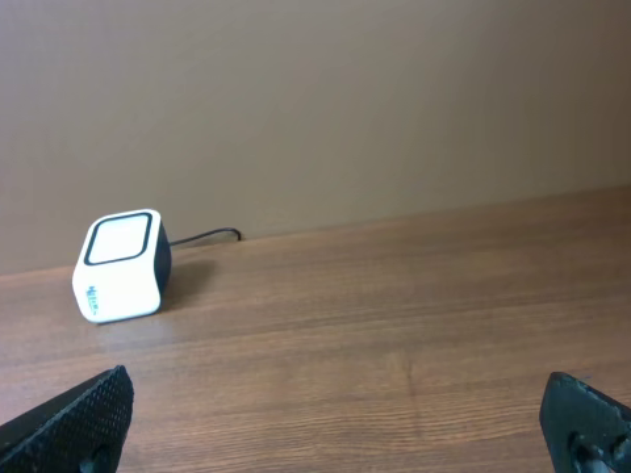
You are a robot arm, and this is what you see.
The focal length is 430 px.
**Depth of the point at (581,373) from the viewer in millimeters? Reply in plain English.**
Looking through the camera, the point at (581,373) is about 320 millimetres away.

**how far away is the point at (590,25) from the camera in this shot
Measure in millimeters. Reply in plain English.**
The point at (590,25) has a depth from the camera of 529 millimetres.

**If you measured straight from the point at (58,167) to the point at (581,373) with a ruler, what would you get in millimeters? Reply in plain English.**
The straight-line distance between the point at (58,167) and the point at (581,373) is 653 millimetres.

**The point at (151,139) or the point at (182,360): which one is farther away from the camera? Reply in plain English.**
Of the point at (151,139) and the point at (182,360), the more distant from the viewpoint is the point at (151,139).

